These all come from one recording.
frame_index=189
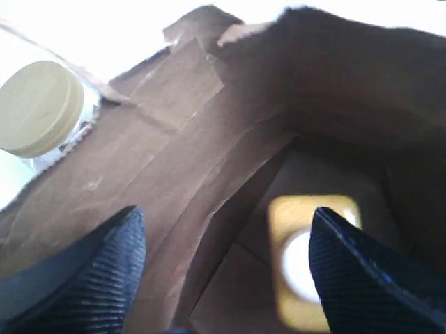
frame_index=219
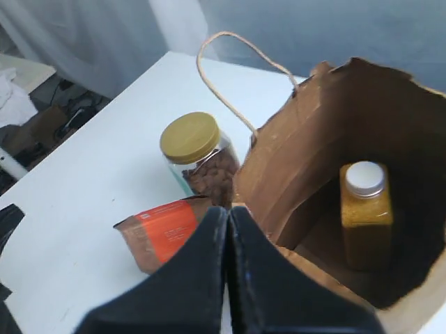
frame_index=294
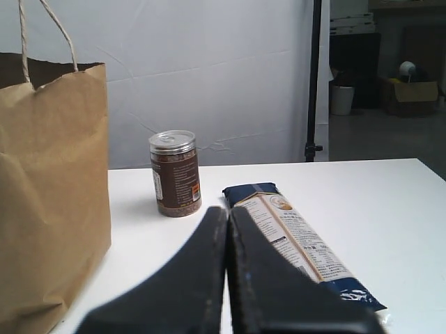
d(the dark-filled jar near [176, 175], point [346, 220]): 0.26m
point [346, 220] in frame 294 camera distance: 0.51m
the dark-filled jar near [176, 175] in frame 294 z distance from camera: 0.51m
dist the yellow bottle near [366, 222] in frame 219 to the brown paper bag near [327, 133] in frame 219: 0.11m
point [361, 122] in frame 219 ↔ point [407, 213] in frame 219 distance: 0.15m
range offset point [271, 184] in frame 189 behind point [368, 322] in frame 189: 0.28m
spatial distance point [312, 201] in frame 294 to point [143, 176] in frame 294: 0.33m
